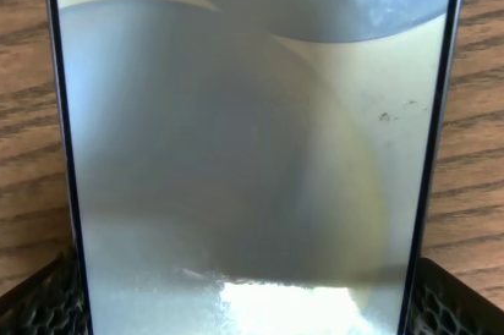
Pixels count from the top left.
**Question:** Up or down in the image to point at the phone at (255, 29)? Answer in JSON.
**Answer:** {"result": "up"}

